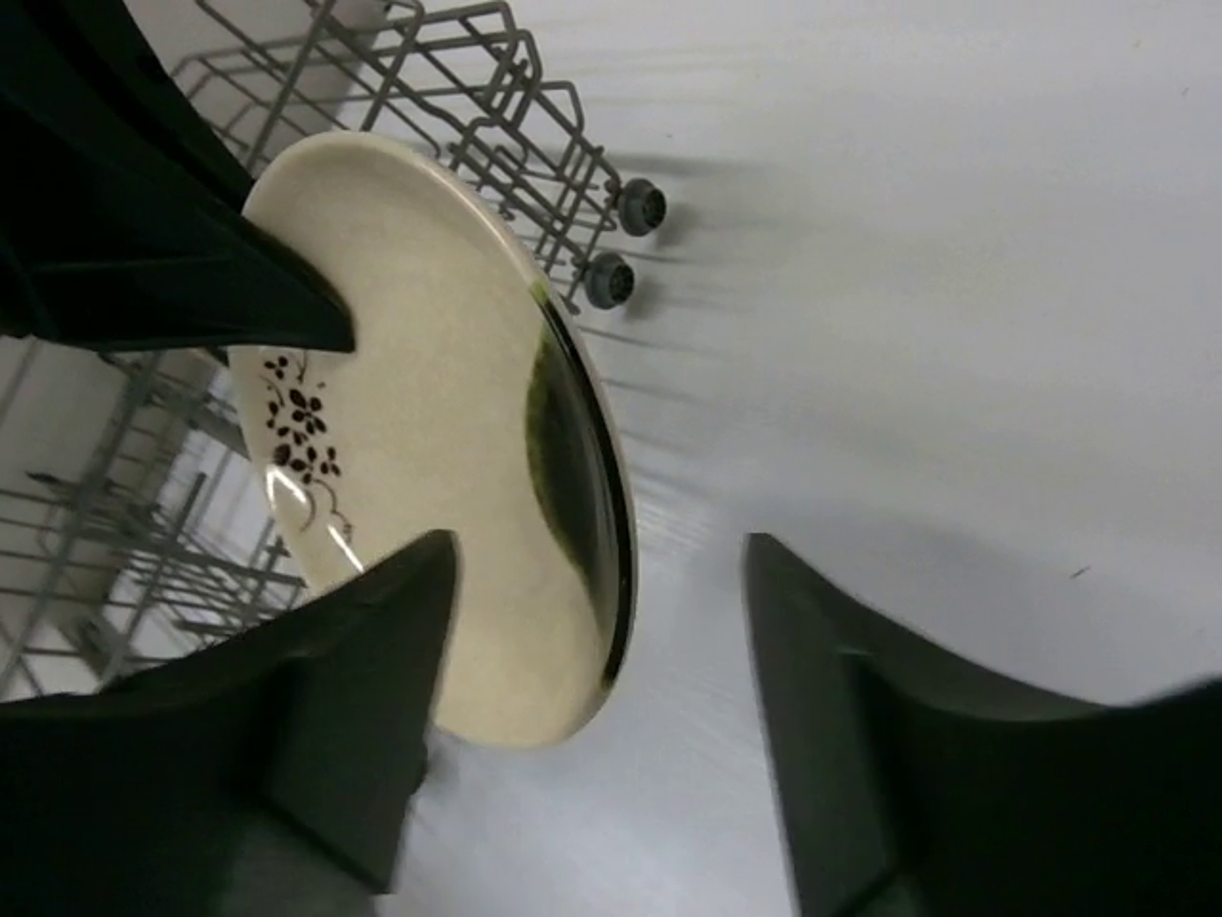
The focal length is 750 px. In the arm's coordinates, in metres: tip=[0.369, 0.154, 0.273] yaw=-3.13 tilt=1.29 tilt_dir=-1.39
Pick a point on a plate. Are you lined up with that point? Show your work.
Plate: pixel (464, 421)
Going straight down, the gripper lands at: (598, 549)
Offset right in the picture ≈ -0.042 m
Offset up in the picture ≈ 0.037 m
Picture right, in the arm's axes = (cos(yaw), sin(yaw)) = (cos(-3.13), sin(-3.13)) = (-1.000, -0.012)
Picture up, in the arm's axes = (-sin(yaw), cos(yaw)) = (0.012, -1.000)
Move = offset right · picture right + offset up · picture up = -0.042 · (-1.000, -0.012) + 0.037 · (0.012, -1.000) = (0.042, -0.036) m
Target = tip + move = (0.369, 0.154) + (0.042, -0.036) = (0.411, 0.118) m
Distance to move = √(0.042² + (-0.036)²) = 0.055 m
Lined up (within 0.02 m)? 0.055 ≥ 0.02, so no
